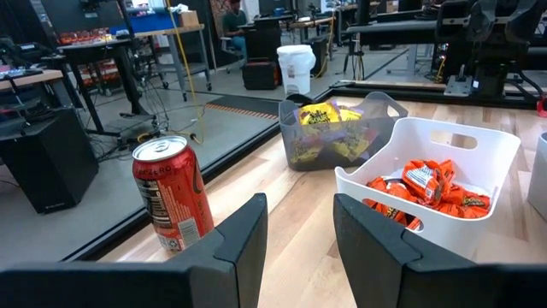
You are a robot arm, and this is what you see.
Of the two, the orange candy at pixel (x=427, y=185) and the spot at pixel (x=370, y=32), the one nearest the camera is the orange candy at pixel (x=427, y=185).
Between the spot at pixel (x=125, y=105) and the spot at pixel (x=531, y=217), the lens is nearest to the spot at pixel (x=531, y=217).
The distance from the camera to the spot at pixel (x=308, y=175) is 0.44 m.
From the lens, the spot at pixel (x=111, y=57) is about 2.91 m away.
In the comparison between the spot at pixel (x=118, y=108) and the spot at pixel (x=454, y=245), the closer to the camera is the spot at pixel (x=454, y=245).
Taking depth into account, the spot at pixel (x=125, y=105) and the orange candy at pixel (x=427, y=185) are 4.38 m apart.
